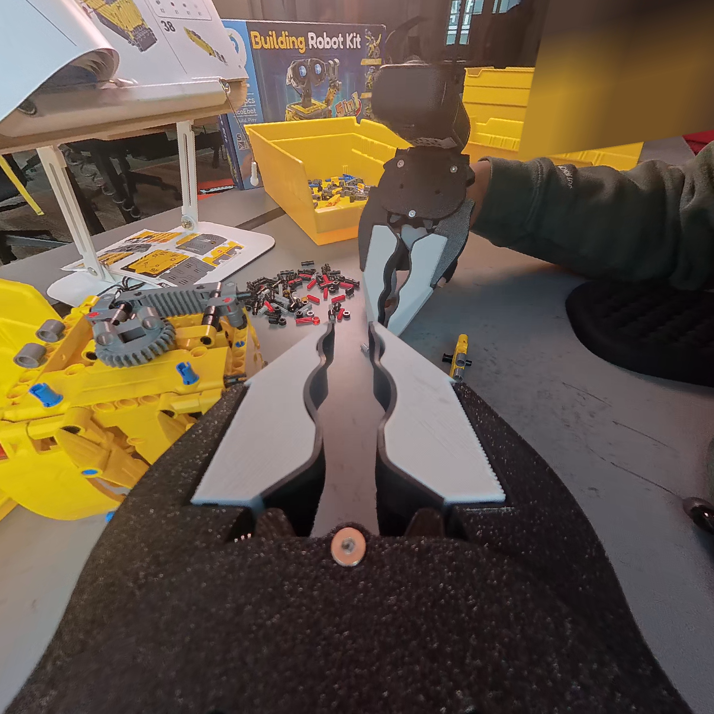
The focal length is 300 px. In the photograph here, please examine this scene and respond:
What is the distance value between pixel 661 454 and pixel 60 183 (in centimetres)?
50.1

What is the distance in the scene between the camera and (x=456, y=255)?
236 millimetres

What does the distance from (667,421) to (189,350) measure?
1.031 ft

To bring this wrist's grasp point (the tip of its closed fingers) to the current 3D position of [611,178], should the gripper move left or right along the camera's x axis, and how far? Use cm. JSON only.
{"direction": "right", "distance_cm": 24.8}

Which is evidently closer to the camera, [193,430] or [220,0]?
[193,430]

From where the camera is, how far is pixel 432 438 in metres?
0.08

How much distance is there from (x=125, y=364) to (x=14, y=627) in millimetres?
142

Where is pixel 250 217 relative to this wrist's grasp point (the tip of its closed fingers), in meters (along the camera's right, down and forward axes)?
(-0.174, -0.214, 0.337)

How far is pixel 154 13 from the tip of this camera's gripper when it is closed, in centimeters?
36.1

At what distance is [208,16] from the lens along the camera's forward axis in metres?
0.31

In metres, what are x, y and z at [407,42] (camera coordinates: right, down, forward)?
(0.328, -2.028, 1.935)

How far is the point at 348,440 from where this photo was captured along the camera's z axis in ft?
0.68

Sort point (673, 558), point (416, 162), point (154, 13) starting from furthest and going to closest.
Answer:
point (154, 13)
point (416, 162)
point (673, 558)

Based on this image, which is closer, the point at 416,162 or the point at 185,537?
the point at 185,537

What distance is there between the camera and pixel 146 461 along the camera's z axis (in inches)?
5.60

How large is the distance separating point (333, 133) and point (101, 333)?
61.9 centimetres

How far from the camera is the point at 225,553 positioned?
51 millimetres

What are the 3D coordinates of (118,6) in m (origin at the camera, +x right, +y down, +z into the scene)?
(-0.193, -0.284, 0.243)

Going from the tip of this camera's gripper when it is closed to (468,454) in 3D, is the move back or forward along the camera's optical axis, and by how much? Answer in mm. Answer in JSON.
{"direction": "back", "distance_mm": 79}

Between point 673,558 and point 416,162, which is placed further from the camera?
point 416,162

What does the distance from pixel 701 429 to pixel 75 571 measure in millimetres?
399

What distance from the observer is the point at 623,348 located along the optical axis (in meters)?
0.25

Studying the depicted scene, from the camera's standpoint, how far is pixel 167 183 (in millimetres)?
2432

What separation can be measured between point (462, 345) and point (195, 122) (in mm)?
1427

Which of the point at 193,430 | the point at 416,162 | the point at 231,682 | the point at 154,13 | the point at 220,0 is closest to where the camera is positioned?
the point at 231,682

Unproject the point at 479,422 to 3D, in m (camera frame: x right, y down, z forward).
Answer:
(0.034, 0.018, 0.083)

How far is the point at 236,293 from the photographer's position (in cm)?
16.1
